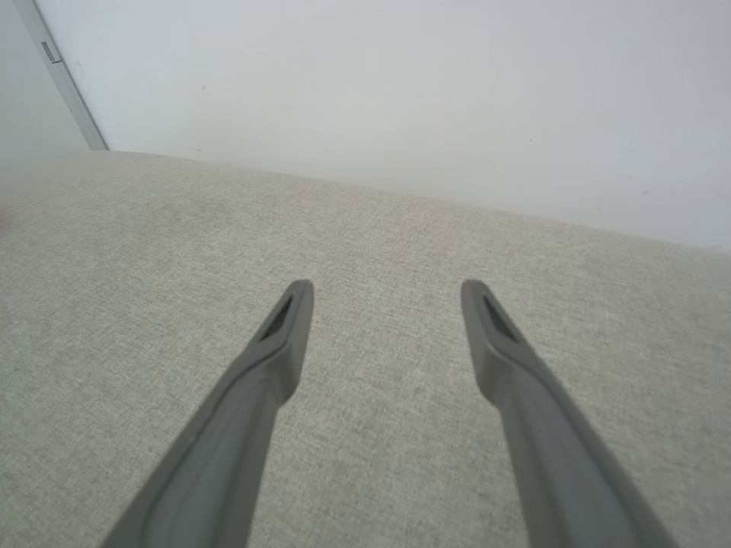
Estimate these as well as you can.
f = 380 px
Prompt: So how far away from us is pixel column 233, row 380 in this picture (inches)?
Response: 3.0 in

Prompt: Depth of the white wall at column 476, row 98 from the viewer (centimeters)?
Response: 40.9 cm

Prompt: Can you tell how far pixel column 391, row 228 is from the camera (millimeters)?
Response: 290 mm

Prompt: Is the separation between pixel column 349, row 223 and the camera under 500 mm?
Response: Yes

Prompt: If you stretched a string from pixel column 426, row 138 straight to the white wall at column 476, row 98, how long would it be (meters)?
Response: 0.077 m

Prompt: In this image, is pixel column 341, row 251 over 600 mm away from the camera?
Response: No

